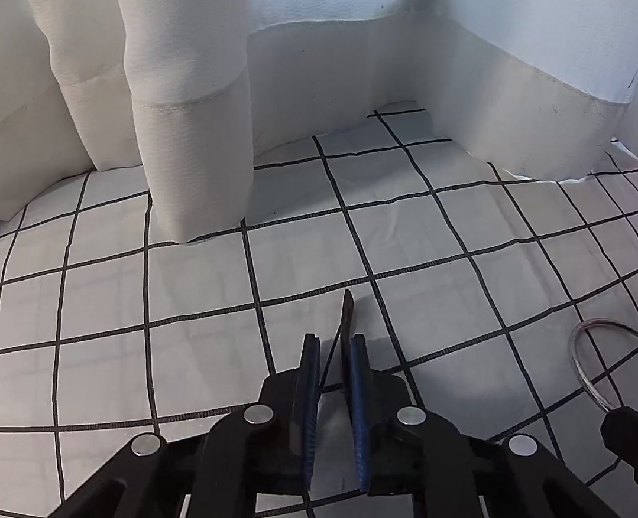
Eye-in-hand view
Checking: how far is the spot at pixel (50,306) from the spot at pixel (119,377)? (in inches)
about 2.2 in
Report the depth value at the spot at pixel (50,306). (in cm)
about 13.6 cm
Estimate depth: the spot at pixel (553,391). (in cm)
about 12.0 cm
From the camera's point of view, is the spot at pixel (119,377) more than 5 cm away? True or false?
true
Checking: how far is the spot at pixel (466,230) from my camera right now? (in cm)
about 16.7 cm
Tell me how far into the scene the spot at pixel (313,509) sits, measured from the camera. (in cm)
about 9.9 cm
